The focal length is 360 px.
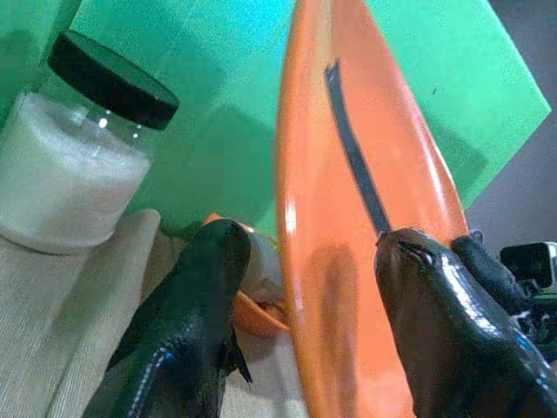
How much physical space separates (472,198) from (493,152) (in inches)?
3.23

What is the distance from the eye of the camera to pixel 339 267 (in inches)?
4.33

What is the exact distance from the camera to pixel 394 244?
8.7 centimetres

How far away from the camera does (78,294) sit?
0.274 meters

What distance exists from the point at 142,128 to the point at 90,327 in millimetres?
155

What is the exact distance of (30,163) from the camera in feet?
0.830

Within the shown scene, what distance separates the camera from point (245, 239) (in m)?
0.090

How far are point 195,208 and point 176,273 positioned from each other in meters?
0.379

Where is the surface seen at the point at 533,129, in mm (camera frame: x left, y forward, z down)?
(-407, 571, -128)

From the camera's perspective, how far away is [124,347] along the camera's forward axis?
60mm

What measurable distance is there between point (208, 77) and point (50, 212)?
202mm

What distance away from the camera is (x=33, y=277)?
10.31 inches

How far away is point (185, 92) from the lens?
14.68 inches

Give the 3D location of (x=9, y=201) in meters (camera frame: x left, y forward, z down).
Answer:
(0.201, 0.260, -0.005)

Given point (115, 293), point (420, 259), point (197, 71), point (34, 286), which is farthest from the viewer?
point (197, 71)

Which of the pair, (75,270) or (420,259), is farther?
(75,270)

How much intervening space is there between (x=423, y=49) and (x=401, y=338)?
444 mm

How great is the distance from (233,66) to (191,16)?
0.203 ft

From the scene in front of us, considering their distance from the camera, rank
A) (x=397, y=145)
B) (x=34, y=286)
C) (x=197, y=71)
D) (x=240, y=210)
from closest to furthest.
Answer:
1. (x=397, y=145)
2. (x=34, y=286)
3. (x=197, y=71)
4. (x=240, y=210)

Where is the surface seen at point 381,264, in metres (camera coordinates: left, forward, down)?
(-0.026, 0.093, 0.015)

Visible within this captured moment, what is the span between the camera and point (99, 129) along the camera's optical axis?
10.37 inches

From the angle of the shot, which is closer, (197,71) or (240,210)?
(197,71)

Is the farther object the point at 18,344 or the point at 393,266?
the point at 18,344
